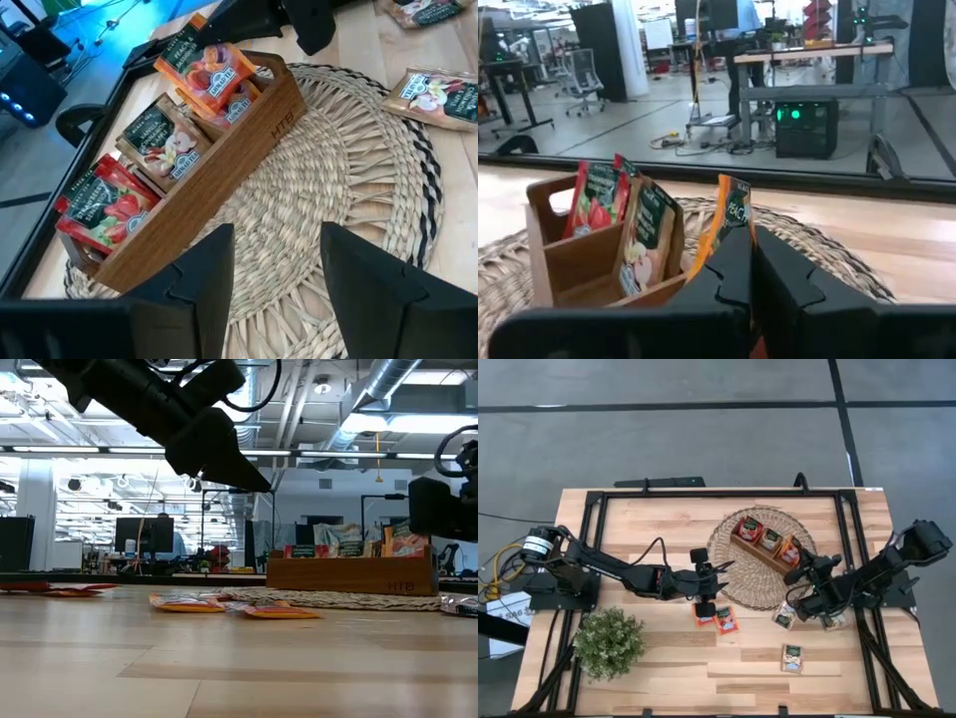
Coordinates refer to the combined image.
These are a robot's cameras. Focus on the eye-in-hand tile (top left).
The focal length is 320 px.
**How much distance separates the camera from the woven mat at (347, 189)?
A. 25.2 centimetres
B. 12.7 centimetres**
A

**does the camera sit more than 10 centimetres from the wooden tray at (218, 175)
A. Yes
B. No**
A

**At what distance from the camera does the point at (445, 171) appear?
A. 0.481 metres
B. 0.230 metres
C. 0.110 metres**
B

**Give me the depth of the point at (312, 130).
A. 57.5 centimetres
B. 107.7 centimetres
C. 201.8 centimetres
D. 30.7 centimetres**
D

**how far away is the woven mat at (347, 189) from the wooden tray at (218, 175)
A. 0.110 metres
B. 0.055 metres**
A

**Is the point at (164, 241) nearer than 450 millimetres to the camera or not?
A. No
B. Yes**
B

